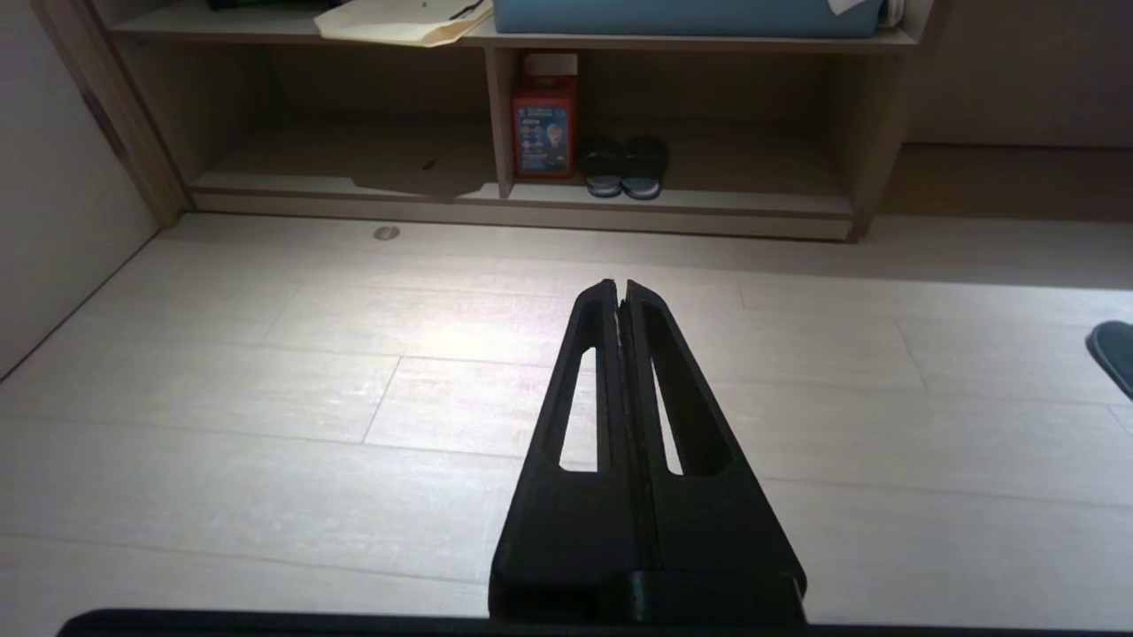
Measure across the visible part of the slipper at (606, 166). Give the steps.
Physical span ~ 10.8 cm
Endpoints: (578, 166), (623, 166)
Apparent span = 623 - 578 = 45 px
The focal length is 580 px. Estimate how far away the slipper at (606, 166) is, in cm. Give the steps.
Depth = focal length * physical span / apparent span = 580 * 10.8 / 45 = 139.2 cm
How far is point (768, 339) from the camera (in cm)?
108.1
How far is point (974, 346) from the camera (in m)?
1.06
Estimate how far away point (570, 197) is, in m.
1.33
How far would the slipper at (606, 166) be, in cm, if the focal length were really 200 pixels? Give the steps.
Depth = focal length * physical span / apparent span = 200 * 10.8 / 45 = 48.0 cm
